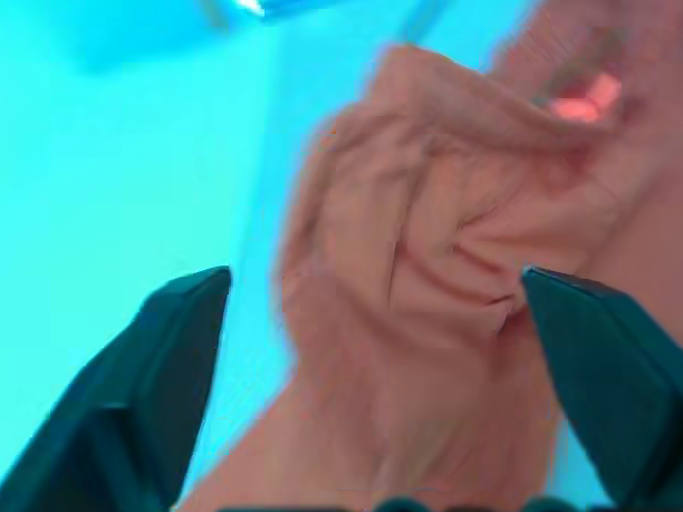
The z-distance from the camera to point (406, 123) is 21 cm.
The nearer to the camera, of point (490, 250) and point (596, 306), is point (596, 306).
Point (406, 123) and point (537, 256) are 9 cm apart.
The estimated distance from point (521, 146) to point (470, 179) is 3 cm.
